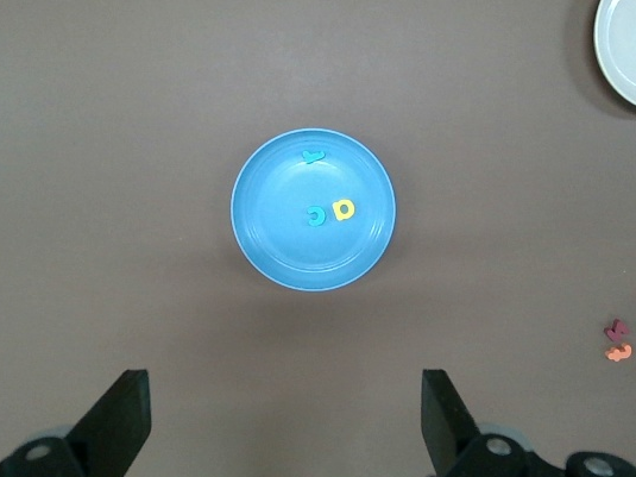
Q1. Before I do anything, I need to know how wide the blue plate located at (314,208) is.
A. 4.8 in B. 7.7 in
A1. B. 7.7 in

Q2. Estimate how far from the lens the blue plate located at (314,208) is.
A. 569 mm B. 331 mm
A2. A. 569 mm

